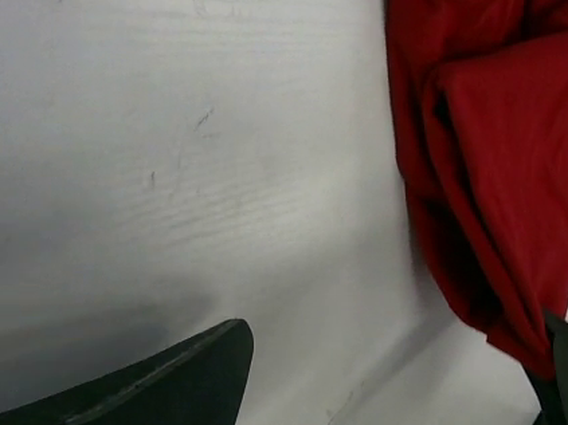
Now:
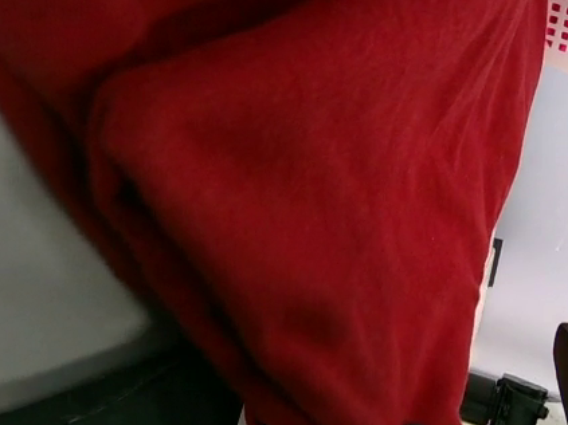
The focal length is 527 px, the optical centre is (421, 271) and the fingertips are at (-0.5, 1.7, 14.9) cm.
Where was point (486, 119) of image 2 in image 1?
out of view
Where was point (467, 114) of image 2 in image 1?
[564, 137]
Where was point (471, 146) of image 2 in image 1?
out of view
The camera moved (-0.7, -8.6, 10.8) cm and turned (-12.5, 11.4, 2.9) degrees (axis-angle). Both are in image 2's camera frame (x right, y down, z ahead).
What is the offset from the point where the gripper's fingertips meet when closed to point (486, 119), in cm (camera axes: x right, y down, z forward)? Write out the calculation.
In image 1: out of view, so can't triangulate
Depth by eye: about 24.1 cm
Right of the camera = (x - centre x) * depth / focal length = (486 - 421) * 24.1 / 527 = 3.0 cm
Down from the camera = (y - centre y) * depth / focal length = (119 - 271) * 24.1 / 527 = -7.0 cm
From the fingertips = (right, down, depth) - fingertips = (3.0, -7.0, 24.1) - (-0.5, 1.7, 14.9) = (3.5, -8.7, 9.2) cm
Between the fingers? no
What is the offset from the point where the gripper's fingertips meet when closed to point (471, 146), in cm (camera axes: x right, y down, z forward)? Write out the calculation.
In image 1: out of view, so can't triangulate
Depth by eye: about 22.2 cm
Right of the camera = (x - centre x) * depth / focal length = (471 - 421) * 22.2 / 527 = 2.1 cm
Down from the camera = (y - centre y) * depth / focal length = (146 - 271) * 22.2 / 527 = -5.3 cm
From the fingertips = (right, down, depth) - fingertips = (2.1, -5.3, 22.2) - (-0.5, 1.7, 14.9) = (2.6, -7.0, 7.3) cm
Between the fingers? no
